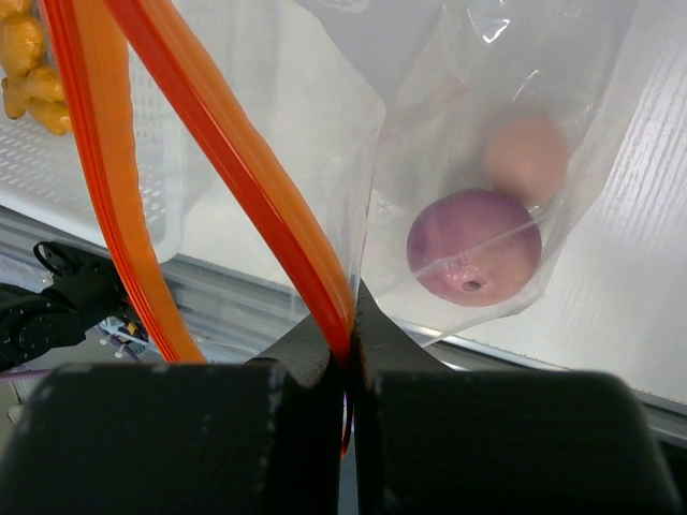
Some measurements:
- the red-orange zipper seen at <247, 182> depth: 7.8 centimetres.
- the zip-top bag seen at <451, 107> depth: 29.8 centimetres.
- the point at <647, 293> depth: 28.2 centimetres.
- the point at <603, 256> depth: 28.3 centimetres.
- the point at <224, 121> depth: 7.5 centimetres.
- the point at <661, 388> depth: 30.5 centimetres.
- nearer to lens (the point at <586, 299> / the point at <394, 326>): The point at <394, 326>.
